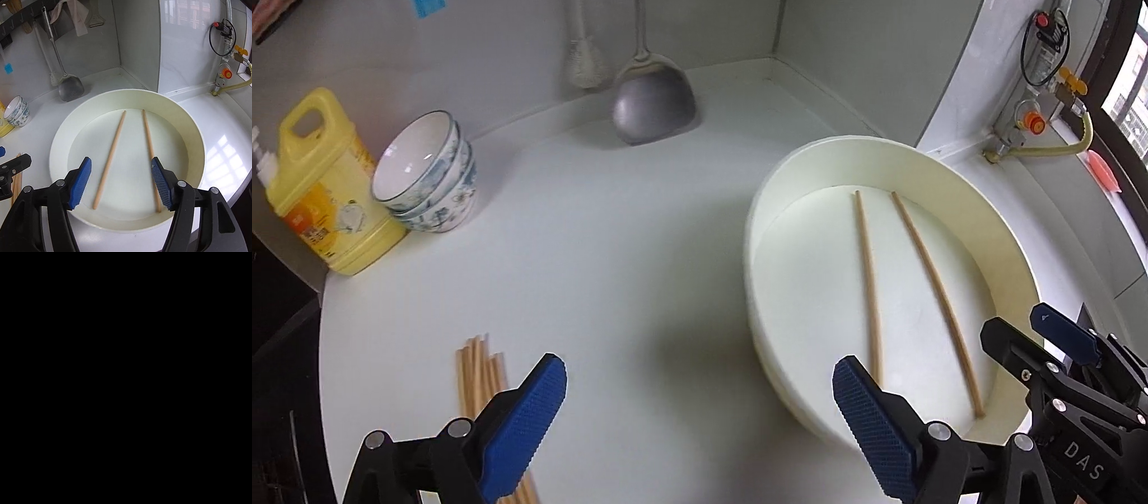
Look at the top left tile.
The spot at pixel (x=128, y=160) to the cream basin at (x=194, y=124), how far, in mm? Close to 151mm.
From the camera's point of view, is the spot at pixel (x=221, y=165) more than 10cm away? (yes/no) Yes
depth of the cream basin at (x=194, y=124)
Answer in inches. Estimated at 8.1in.
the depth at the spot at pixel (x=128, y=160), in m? The camera is 0.230m from the spot at pixel (x=128, y=160).
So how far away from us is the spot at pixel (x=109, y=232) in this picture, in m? Maybe 0.159m.
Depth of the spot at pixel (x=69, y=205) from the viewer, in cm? 5.7cm from the camera.
